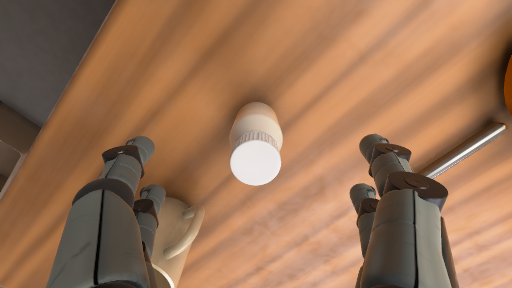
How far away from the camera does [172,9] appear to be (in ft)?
0.59

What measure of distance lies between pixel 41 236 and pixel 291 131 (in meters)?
0.39

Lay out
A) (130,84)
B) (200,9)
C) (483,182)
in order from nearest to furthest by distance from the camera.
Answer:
(200,9), (130,84), (483,182)

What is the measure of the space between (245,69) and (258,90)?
0.081ft

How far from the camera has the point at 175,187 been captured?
25.6cm

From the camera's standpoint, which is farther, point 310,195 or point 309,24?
point 310,195

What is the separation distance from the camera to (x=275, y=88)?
0.680 feet

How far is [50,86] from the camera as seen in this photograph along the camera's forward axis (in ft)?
3.15

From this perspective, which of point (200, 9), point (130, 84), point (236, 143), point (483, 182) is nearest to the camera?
point (236, 143)

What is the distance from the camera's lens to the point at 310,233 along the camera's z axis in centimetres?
28.3

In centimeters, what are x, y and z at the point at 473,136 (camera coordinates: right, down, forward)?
(24.2, -0.8, 22.0)

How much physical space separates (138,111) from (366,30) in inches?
9.72

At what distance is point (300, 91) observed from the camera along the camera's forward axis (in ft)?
0.68

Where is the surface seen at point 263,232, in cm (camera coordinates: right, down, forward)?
(1.1, 12.7, 28.3)

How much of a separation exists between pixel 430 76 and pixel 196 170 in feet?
0.90

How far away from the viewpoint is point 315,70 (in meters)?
0.20

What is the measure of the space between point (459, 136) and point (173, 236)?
13.40 inches

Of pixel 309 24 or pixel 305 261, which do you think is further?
pixel 305 261

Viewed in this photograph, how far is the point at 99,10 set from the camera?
839mm

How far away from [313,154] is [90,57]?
0.850ft

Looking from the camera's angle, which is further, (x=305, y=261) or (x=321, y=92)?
(x=305, y=261)

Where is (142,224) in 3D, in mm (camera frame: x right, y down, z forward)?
(-60, 43, 105)

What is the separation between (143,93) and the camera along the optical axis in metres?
0.21
